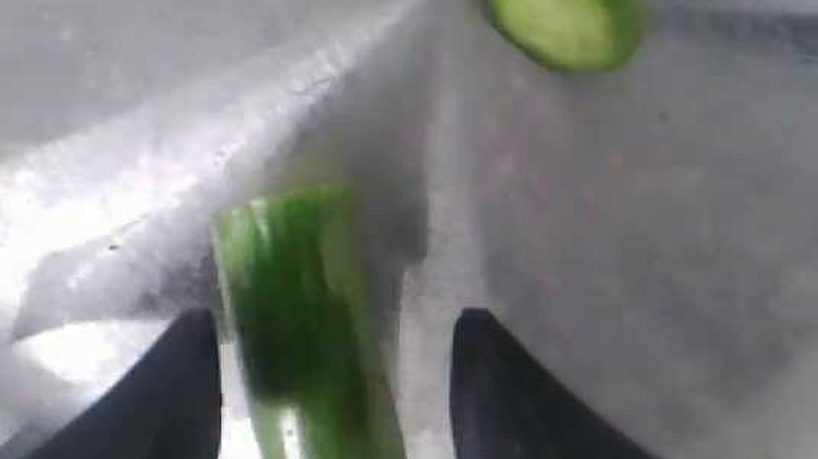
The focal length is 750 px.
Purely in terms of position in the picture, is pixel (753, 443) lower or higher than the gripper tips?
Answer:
lower
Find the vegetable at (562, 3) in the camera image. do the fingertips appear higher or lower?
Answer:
lower
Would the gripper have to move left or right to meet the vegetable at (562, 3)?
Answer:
right
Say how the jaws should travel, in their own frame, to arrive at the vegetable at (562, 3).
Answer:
3.7 cm to the right, 5.3 cm up, 2.5 cm forward
